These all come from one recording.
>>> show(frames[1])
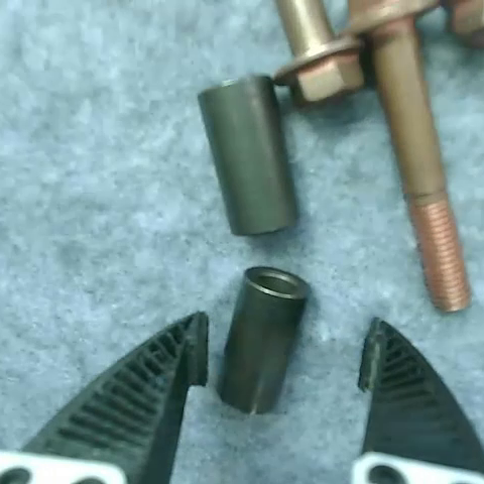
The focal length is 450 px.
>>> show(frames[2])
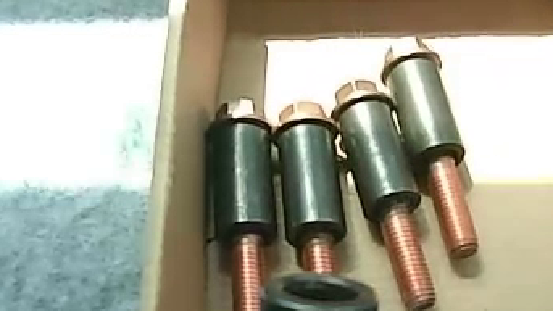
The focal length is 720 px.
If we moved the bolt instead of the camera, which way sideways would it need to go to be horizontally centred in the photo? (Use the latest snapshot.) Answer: left
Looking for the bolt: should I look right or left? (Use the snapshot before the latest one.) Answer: right
